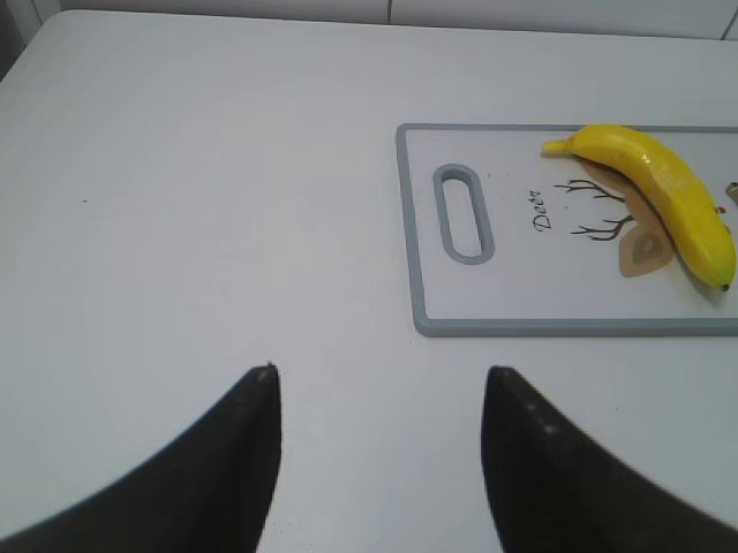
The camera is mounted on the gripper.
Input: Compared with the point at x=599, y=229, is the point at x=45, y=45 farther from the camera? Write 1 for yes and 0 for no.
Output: 1
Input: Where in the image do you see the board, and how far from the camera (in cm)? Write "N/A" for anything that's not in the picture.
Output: x=507, y=294, 41 centimetres
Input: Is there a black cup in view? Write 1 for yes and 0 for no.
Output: 0
